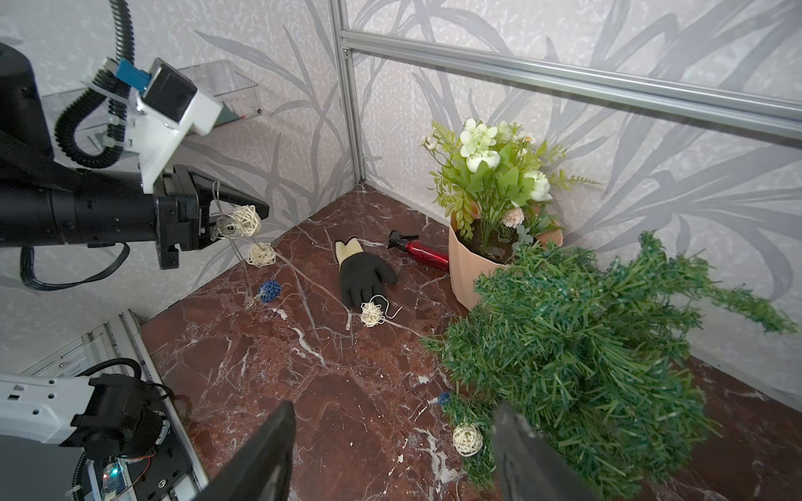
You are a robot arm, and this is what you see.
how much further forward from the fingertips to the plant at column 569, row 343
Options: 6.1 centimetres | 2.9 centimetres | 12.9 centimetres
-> 12.9 centimetres
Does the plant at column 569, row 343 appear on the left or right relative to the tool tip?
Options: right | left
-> right
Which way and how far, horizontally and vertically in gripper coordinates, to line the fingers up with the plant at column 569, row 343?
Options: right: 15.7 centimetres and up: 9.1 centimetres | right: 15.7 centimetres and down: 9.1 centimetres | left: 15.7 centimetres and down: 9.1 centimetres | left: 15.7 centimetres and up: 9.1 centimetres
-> right: 15.7 centimetres and down: 9.1 centimetres
